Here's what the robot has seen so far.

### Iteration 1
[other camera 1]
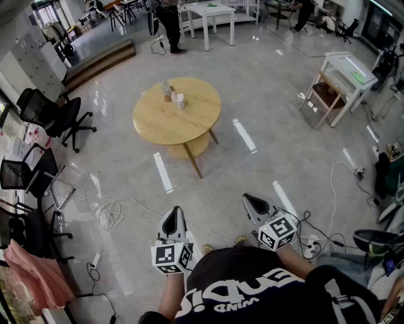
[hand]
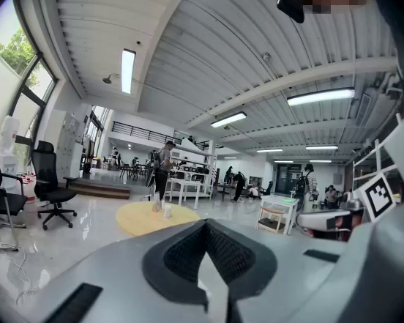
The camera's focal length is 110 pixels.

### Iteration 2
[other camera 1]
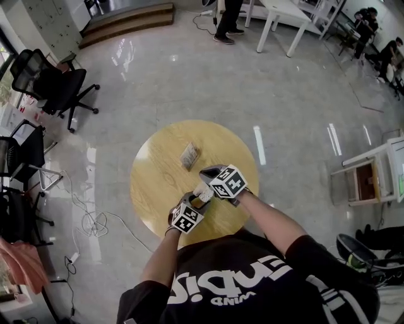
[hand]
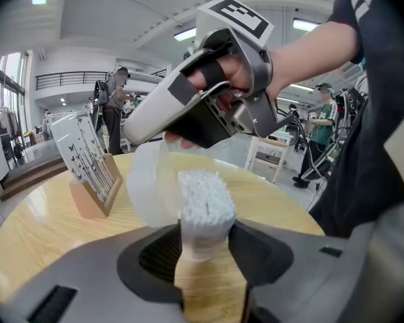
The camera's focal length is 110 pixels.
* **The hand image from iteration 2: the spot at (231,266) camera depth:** 9 centimetres.

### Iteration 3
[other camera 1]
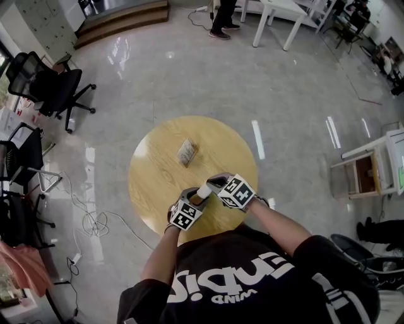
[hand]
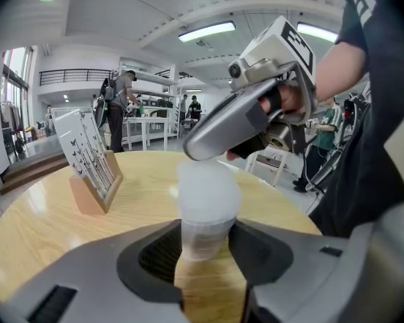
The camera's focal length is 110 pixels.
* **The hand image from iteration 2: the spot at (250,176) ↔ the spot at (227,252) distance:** 21 centimetres.
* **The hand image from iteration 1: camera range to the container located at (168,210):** 71 centimetres.
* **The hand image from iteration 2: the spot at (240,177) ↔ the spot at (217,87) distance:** 22 centimetres.
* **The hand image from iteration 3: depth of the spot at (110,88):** 126 centimetres.
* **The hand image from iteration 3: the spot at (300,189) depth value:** 157 centimetres.
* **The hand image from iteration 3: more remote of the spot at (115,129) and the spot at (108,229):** The spot at (115,129).
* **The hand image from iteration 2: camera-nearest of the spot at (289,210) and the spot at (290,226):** The spot at (290,226).
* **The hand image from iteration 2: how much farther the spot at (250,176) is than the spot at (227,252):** 17 centimetres.
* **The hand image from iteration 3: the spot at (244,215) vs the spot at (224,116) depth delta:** 6 centimetres.
